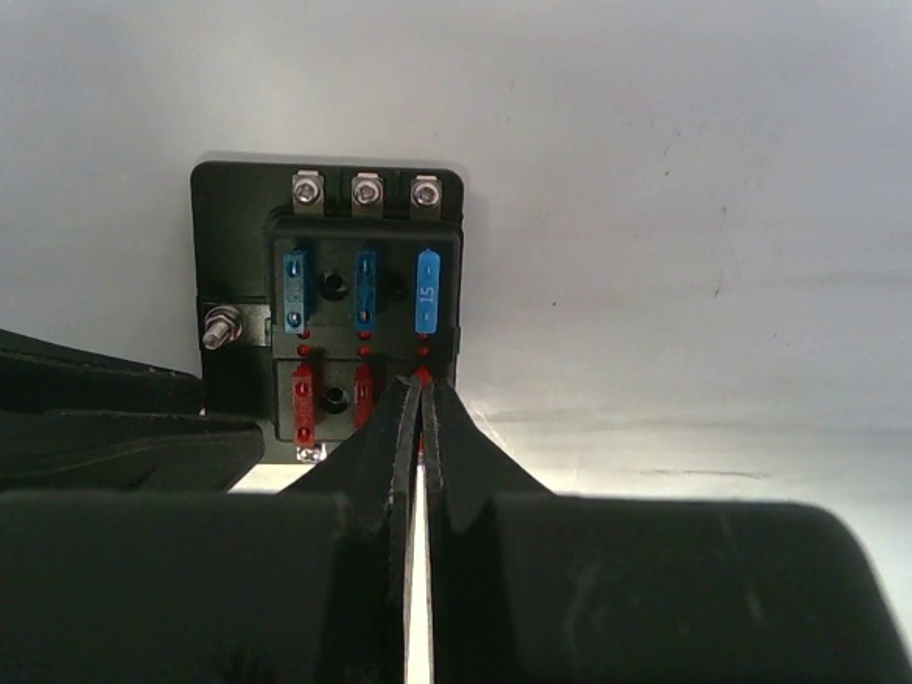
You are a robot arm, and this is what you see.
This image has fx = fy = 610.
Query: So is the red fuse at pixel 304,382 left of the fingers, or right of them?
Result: left
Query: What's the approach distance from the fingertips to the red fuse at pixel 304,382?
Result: 0.6 centimetres
